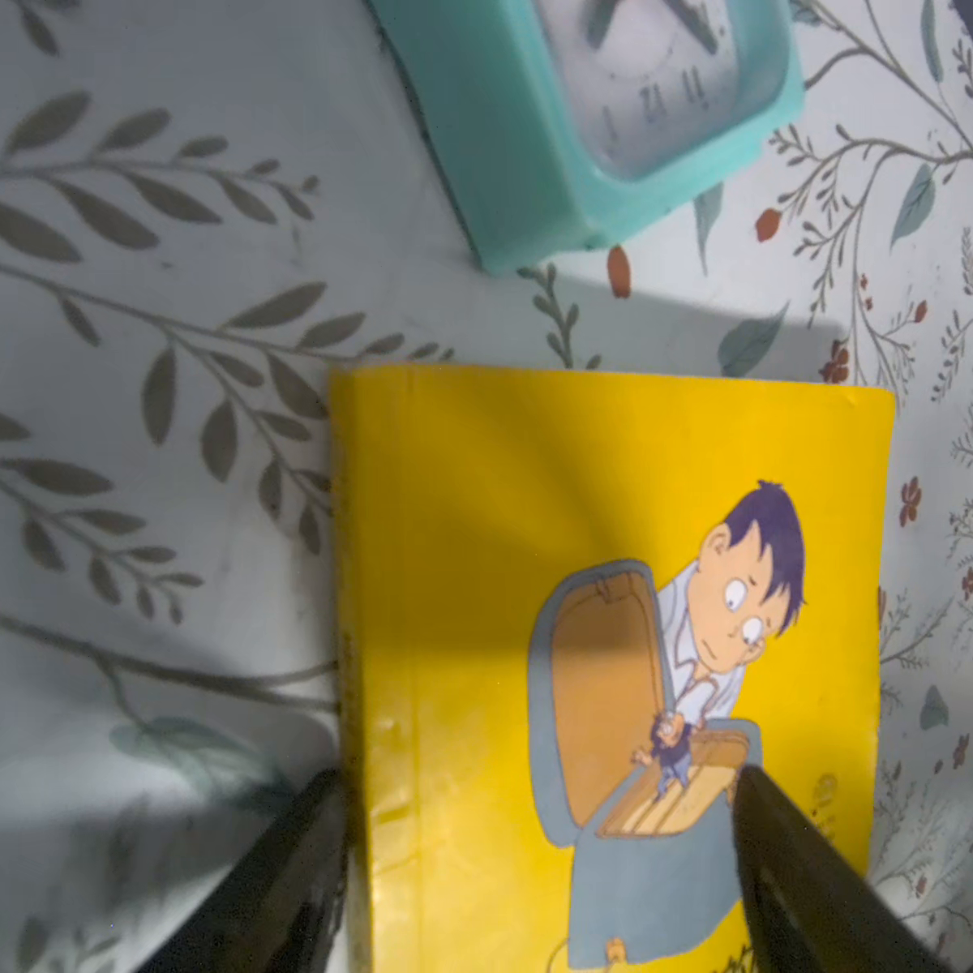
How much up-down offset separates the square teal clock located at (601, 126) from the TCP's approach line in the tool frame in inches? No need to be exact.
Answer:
up 4
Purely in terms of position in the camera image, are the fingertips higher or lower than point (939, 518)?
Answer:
lower
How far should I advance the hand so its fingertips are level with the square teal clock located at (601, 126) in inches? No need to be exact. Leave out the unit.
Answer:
1
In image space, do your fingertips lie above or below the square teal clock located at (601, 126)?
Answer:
below
